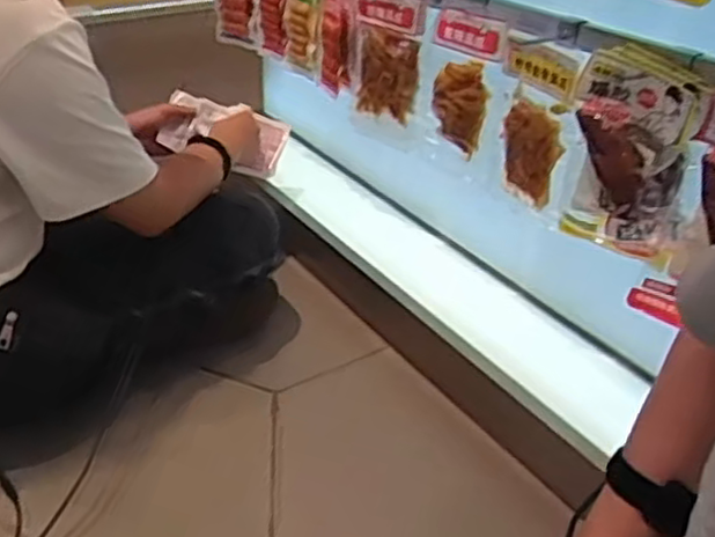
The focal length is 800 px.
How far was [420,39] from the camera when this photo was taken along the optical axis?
3.968 feet

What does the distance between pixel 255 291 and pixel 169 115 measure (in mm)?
383

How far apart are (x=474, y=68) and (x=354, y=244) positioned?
1.196 ft

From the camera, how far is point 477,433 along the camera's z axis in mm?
1058

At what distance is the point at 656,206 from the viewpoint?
898mm

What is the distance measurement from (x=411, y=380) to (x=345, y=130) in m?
0.52

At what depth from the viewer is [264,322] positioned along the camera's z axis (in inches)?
47.20

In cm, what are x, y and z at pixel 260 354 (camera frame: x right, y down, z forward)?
(-14.3, 12.8, 117.8)

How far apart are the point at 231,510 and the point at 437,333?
0.40 m

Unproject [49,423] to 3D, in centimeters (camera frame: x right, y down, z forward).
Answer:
(-37.1, 18.6, 95.0)

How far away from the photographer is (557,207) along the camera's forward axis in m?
1.00

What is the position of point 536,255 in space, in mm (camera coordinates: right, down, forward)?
(251, -19, 1129)

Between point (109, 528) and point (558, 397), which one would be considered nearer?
point (109, 528)

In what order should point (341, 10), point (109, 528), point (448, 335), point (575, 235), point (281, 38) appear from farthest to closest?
point (281, 38)
point (341, 10)
point (448, 335)
point (575, 235)
point (109, 528)

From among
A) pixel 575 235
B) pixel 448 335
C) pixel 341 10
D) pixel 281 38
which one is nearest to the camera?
pixel 575 235

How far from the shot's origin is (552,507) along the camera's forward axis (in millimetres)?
946

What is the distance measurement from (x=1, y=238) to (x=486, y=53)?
0.66 metres

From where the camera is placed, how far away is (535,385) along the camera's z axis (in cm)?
106.8

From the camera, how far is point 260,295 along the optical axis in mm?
1176

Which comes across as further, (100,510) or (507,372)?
(507,372)

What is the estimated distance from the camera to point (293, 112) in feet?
5.29

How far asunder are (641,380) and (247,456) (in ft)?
1.68

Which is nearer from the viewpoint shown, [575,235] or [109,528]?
[109,528]
